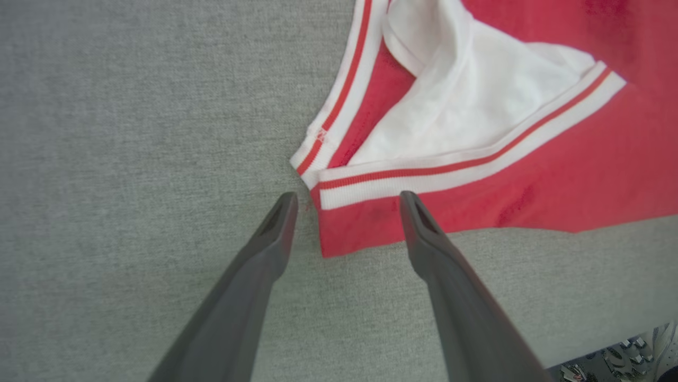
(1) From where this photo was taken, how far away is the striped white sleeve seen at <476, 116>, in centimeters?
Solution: 12.2 centimeters
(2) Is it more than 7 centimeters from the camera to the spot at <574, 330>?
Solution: Yep
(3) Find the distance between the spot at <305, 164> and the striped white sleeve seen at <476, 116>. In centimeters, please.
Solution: 8.5 centimeters
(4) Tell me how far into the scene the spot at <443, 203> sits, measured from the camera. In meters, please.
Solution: 0.129 meters
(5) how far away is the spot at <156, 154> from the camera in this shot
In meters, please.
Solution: 0.114 meters
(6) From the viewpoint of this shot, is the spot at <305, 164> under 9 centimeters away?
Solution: Nope
